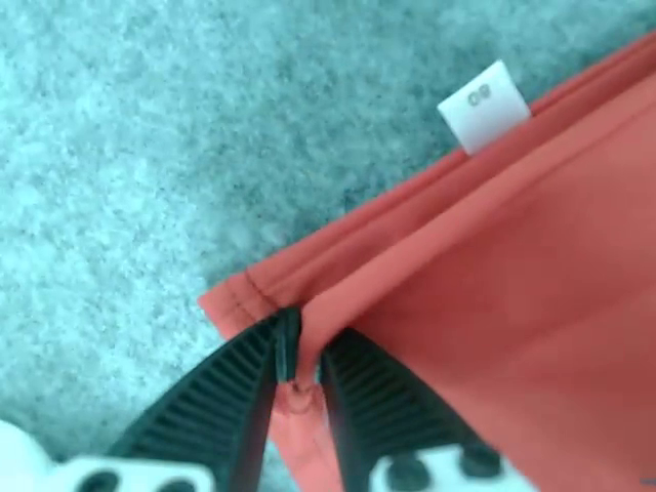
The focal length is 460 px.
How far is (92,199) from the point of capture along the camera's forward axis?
0.124 meters

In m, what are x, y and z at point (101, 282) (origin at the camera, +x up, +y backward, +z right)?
(-0.010, -0.129, -0.062)

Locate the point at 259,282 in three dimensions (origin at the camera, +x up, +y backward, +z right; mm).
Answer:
(-9, -120, -17)

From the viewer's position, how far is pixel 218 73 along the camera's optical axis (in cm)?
11.2

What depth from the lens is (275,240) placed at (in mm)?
120

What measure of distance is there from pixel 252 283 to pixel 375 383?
41 mm

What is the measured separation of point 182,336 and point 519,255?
0.092 metres

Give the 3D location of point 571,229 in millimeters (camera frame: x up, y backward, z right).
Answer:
(4, -111, 59)

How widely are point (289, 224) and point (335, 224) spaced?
0.012 m

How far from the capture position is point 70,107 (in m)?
0.119

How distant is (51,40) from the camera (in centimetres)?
11.5

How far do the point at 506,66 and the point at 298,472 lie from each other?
0.393ft

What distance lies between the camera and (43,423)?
0.143 m

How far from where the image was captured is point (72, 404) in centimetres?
14.0

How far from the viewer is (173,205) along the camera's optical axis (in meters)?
0.121

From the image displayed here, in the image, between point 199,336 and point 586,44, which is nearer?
point 586,44

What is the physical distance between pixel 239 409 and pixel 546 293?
0.079m

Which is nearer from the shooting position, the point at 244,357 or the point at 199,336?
the point at 244,357

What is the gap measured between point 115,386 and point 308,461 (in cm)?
6.0

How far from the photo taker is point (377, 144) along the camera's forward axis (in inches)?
4.36

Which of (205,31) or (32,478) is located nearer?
(205,31)
